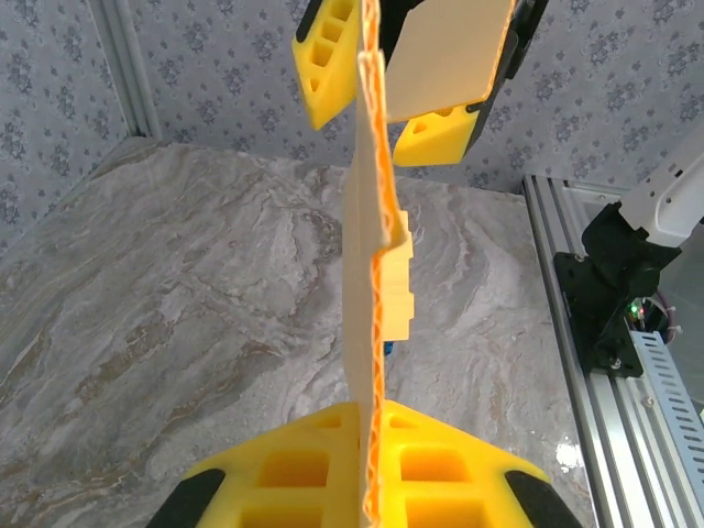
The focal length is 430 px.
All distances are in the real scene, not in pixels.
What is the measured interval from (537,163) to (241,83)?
0.546 m

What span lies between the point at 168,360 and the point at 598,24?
727mm

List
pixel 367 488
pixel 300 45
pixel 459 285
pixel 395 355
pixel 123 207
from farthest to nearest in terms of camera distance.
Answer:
pixel 123 207 → pixel 459 285 → pixel 395 355 → pixel 300 45 → pixel 367 488

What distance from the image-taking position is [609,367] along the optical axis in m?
0.496

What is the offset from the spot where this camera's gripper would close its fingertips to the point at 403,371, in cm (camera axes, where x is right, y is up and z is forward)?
(5.0, -8.4, 39.0)

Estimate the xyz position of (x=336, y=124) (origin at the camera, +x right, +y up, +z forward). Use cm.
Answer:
(-3.9, 25.3, 78.1)

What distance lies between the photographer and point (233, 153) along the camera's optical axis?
761mm

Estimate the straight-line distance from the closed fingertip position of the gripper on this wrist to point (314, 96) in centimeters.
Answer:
15.5

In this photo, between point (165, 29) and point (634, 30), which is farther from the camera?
point (165, 29)

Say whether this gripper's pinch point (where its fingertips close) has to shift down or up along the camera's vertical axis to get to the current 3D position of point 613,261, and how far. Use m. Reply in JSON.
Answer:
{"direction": "up", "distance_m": 0.039}

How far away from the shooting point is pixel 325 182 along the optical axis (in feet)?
2.375

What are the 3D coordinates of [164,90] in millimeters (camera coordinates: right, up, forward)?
(-353, 318, 782)

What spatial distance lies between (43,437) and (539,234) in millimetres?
676

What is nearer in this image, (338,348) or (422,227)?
(338,348)

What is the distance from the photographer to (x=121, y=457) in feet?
1.291

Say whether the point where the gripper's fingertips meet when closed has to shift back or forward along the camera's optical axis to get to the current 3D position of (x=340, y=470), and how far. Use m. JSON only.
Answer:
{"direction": "back", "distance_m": 0.029}

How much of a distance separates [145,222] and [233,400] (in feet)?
1.050

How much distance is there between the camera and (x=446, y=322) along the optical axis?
0.536 m

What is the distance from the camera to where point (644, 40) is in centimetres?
61.9

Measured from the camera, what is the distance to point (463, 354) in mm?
506

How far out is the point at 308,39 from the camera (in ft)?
0.659

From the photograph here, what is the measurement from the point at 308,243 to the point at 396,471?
560 millimetres

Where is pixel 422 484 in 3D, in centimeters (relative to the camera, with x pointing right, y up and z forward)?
(0.9, -3.1, 6.0)

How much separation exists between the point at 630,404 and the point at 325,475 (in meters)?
0.527

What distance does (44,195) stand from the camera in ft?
2.041

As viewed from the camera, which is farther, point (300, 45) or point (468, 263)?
point (468, 263)

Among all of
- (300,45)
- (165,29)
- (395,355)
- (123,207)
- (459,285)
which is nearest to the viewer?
(300,45)
